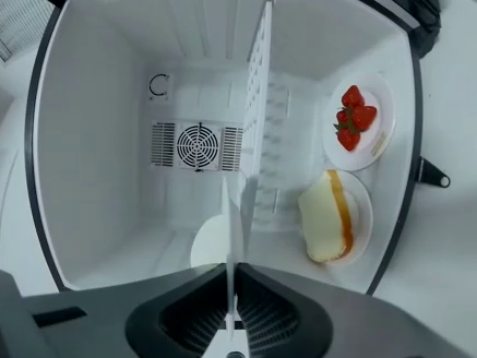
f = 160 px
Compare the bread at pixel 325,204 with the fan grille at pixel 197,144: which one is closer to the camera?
The bread
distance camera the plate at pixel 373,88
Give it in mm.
173 mm
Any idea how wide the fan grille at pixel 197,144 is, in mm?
82 mm
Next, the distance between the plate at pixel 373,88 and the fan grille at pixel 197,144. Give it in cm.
30.6 cm
